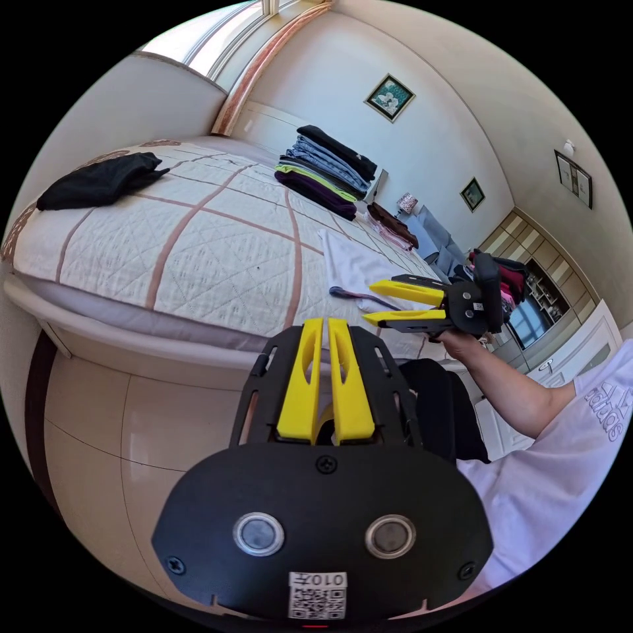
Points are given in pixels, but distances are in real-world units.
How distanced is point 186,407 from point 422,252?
8.980 ft

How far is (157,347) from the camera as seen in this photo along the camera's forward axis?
8.56 inches

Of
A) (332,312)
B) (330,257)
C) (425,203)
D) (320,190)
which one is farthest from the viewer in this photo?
(425,203)

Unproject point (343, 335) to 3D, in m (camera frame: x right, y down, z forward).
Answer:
(0.014, 0.008, 0.107)

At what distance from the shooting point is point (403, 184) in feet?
6.940

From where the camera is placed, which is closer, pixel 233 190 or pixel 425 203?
pixel 233 190

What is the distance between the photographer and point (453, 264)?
9.414ft

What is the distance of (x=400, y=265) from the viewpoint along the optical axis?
0.700 metres

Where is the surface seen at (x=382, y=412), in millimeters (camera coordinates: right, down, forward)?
(25, 36, 66)

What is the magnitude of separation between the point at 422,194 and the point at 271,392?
3.402 meters

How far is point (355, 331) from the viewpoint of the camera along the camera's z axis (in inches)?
4.34

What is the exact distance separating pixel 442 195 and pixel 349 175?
2918 mm

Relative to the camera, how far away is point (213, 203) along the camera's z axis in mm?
281

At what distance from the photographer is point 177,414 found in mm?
503

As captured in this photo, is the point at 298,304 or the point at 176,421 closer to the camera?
the point at 298,304

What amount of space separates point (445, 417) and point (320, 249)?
0.452 m

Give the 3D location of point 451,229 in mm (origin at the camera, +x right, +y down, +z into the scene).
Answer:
(2545, -1788, 2749)

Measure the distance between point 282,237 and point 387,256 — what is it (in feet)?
1.609

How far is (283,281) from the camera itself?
0.883 ft

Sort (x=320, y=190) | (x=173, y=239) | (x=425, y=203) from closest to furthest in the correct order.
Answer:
(x=173, y=239) → (x=320, y=190) → (x=425, y=203)

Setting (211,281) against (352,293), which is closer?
(211,281)

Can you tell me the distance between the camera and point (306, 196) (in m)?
0.675

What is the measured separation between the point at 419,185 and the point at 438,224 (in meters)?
0.752
